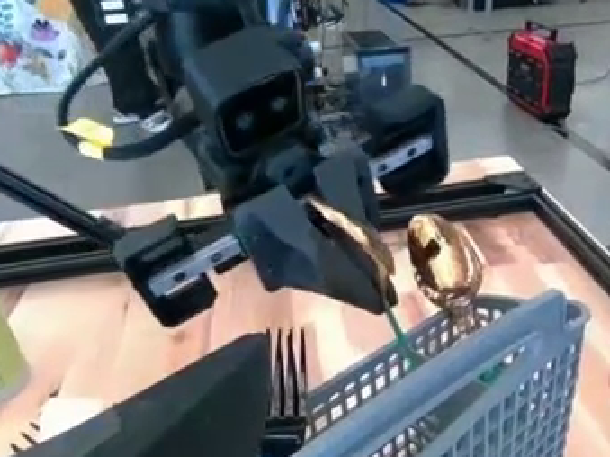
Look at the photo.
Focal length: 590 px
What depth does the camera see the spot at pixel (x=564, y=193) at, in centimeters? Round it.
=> 229 centimeters.
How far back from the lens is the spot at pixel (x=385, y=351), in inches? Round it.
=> 13 inches.
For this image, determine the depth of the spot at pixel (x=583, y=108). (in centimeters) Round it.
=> 313 centimeters.
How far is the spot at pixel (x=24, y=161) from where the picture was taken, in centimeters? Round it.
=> 325 centimeters.
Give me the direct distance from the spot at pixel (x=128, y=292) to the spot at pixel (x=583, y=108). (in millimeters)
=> 3110 millimeters.
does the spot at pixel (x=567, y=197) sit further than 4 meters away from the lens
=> No.
